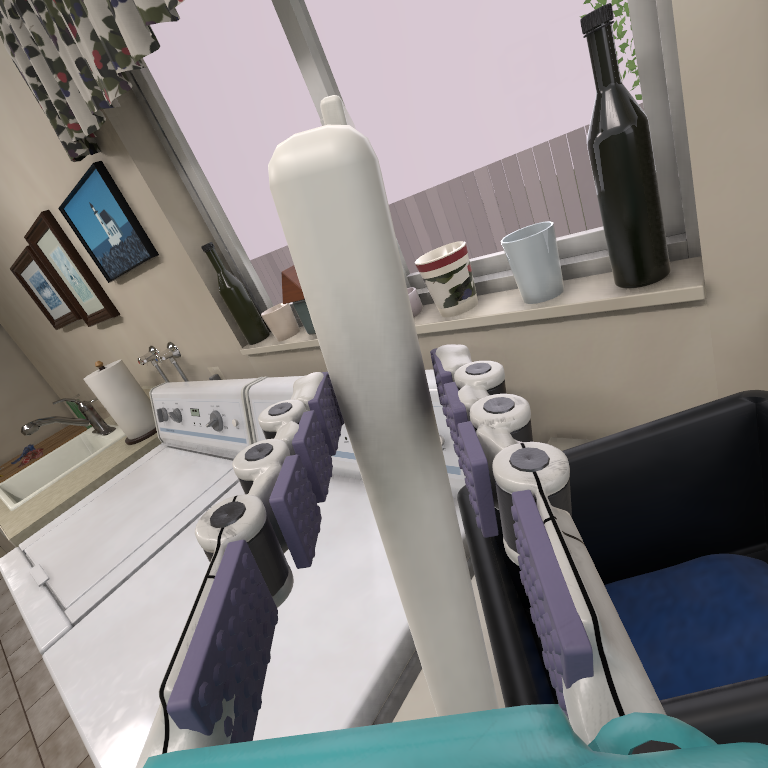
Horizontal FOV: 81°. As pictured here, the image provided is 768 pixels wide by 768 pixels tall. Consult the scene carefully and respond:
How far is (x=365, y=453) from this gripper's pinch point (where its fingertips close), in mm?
23

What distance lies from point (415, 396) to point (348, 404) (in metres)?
0.023

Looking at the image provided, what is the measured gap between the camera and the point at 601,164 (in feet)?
1.900

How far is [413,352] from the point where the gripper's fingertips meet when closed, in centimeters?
2.2

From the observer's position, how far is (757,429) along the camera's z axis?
0.449 meters

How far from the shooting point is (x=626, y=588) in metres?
0.482

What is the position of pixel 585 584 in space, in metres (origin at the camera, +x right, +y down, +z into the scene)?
(0.031, 0.031, 0.068)

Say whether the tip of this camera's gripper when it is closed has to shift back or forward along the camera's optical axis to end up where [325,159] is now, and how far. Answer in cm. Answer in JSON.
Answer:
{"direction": "back", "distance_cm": 2.7}

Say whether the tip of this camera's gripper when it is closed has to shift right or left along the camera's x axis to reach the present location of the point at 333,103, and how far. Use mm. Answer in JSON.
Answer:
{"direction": "left", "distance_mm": 22}

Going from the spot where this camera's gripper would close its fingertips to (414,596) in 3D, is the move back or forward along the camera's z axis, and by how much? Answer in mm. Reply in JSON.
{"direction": "forward", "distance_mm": 43}

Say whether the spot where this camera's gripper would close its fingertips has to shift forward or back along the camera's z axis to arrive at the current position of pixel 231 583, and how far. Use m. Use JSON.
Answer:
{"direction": "back", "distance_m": 0.069}

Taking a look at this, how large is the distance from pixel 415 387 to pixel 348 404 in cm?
2.4

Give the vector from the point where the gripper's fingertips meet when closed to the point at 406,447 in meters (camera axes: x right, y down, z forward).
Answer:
(0.008, 0.014, 0.011)

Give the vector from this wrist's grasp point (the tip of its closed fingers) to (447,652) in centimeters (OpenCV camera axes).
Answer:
(2.9, 11.5, 5.7)

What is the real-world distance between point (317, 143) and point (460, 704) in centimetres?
25.4

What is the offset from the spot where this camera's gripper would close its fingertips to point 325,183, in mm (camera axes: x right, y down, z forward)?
(-17, -65, -25)

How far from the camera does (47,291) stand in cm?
217.6

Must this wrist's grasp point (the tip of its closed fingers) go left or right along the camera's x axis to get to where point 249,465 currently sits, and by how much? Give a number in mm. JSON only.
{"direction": "left", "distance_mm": 35}

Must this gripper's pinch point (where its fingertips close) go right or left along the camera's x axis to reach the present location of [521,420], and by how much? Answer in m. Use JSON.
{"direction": "right", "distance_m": 0.032}

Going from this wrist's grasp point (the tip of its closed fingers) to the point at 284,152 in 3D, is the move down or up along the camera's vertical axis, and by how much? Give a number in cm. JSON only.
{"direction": "up", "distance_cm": 7.4}
